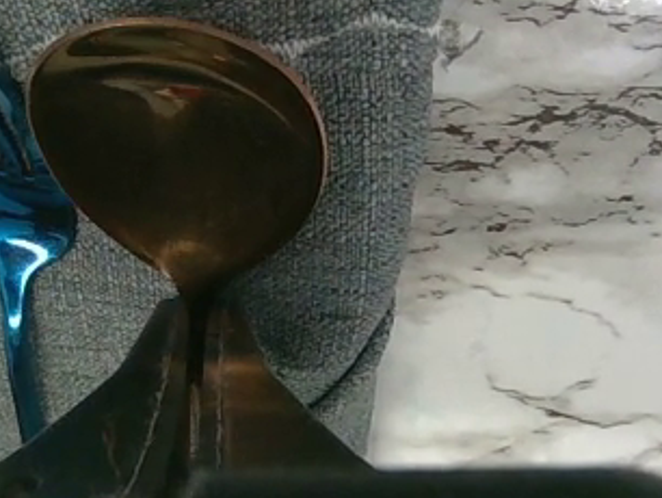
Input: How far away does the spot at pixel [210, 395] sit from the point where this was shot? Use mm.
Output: 101
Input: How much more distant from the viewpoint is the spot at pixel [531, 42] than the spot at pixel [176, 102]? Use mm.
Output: 23
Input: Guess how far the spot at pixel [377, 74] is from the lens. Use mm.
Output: 116
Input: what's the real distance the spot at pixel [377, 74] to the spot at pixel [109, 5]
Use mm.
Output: 37
